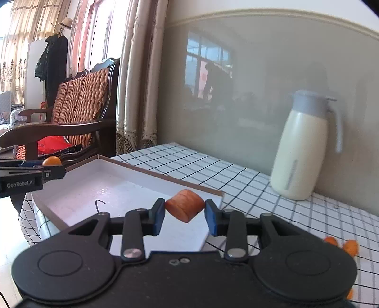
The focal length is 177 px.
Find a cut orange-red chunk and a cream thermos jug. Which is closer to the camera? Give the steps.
Cut orange-red chunk: at (185, 209), depth ≈ 12.3 cm
Cream thermos jug: at (300, 151), depth ≈ 34.9 cm
Comparison: 12.3 < 34.9
Closer to the camera: cut orange-red chunk
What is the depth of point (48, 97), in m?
1.595
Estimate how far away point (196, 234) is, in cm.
27.1
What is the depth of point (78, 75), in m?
1.242
